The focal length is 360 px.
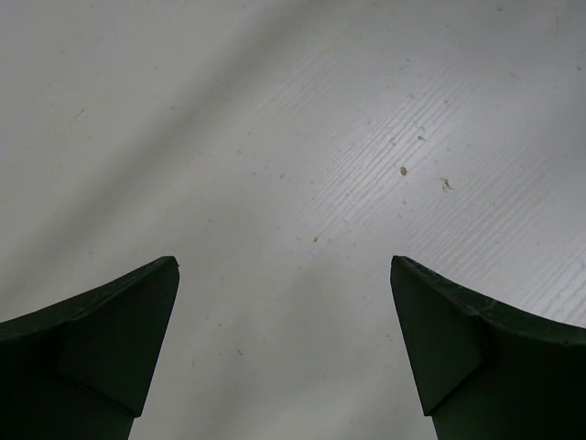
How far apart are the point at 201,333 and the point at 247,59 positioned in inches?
7.78

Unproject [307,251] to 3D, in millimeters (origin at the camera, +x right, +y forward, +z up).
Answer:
(7, 229, -17)

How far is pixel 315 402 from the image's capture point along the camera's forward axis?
0.211 m

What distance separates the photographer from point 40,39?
0.307 meters

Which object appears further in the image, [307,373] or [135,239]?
[135,239]

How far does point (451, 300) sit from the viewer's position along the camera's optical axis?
94mm

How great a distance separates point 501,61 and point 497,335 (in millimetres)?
224

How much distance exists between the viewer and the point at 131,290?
0.361 feet

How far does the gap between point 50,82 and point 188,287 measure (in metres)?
0.215

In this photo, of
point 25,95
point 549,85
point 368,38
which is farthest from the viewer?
point 25,95

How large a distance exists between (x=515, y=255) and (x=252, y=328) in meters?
0.164

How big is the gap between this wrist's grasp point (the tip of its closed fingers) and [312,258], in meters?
0.080

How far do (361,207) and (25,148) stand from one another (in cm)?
27.2

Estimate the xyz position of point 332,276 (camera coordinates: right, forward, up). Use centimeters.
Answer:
(2.3, 22.3, -3.2)

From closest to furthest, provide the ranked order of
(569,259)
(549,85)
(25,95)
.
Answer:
1. (569,259)
2. (549,85)
3. (25,95)

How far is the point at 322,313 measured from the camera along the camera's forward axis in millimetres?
220

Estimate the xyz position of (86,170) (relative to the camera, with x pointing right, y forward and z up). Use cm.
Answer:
(-16.0, 27.1, 4.2)

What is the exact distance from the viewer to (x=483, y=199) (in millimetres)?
215

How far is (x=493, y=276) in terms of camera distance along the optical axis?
206mm

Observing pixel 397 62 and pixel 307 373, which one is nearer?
pixel 307 373

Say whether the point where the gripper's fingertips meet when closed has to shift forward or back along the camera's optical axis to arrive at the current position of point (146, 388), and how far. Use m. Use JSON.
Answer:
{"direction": "back", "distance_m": 0.029}

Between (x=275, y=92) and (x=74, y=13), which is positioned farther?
(x=74, y=13)

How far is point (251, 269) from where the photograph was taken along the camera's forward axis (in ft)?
0.764

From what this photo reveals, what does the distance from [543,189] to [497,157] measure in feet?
0.104

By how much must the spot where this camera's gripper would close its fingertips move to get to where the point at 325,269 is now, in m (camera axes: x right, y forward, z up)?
(0.025, 0.075, -0.011)

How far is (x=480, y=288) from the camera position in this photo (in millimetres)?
206

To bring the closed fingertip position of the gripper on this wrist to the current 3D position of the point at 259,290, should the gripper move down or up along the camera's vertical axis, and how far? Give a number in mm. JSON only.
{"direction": "down", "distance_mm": 25}
